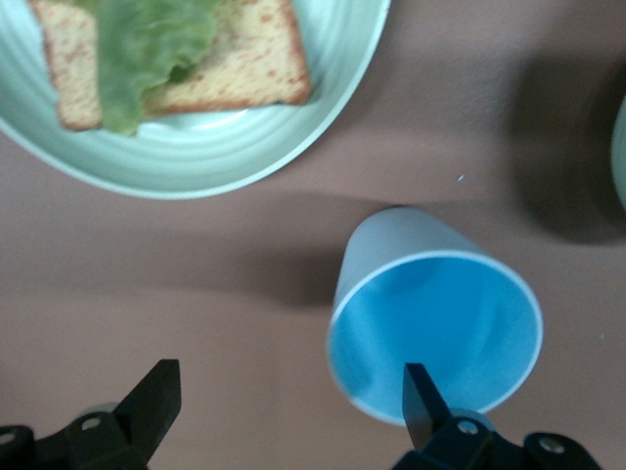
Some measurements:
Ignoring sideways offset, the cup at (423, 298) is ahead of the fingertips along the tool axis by 5 cm.
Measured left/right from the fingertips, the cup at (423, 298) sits 7 cm to the right.
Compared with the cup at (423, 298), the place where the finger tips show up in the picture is lower.
